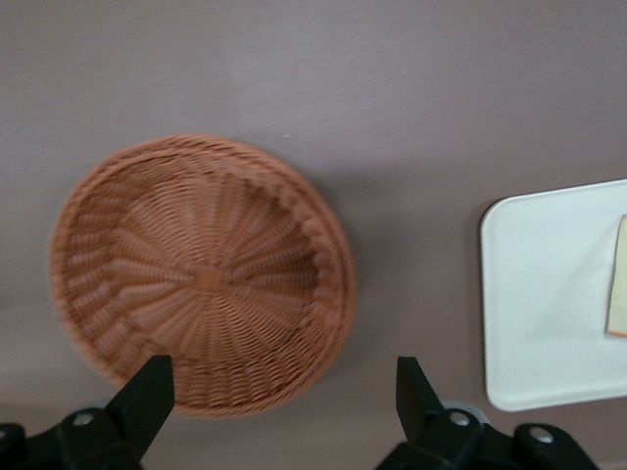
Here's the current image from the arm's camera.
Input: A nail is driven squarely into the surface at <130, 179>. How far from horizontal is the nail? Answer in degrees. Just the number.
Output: 32
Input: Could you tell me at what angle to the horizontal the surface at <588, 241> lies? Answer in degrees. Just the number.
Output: 0
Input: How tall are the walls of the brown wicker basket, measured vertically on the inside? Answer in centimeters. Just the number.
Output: 4.6
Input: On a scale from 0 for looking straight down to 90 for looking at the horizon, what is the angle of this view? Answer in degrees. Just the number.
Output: 15
